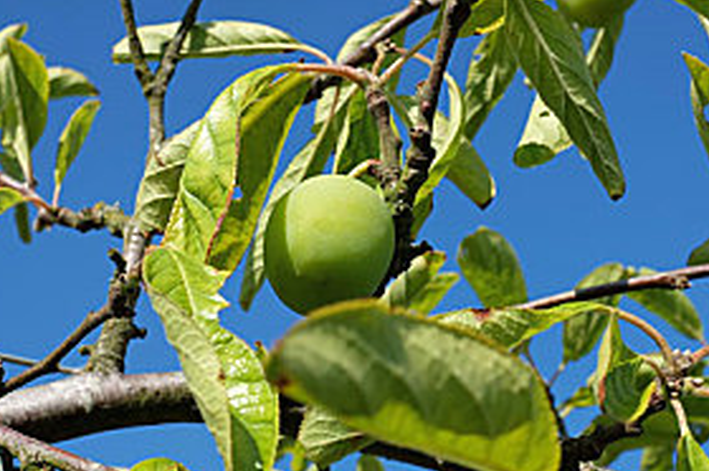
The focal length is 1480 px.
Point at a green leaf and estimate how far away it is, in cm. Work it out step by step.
Location: (421, 388)
Edge pixels: (284, 338), (555, 441)
Size in pixels = √((555 − 284)² + (441 − 338)²) = 290 px
Actual size ≈ 5.7 cm
Depth = focal length × actual size / size in pixels = 1480 × 5.7 / 290 = 29.1 cm
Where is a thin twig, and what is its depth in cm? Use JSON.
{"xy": [44, 360], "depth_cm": 46.2}
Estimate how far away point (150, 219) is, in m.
0.46
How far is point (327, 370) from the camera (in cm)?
28.2
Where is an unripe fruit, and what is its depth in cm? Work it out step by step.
Location: (327, 241)
Edge pixels: (282, 300), (370, 188)
Size in pixels = √((370 − 282)² + (300 − 188)²) = 142 px
Actual size ≈ 4.3 cm
Depth = focal length × actual size / size in pixels = 1480 × 4.3 / 142 = 44.8 cm
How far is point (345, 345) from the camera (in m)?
0.28
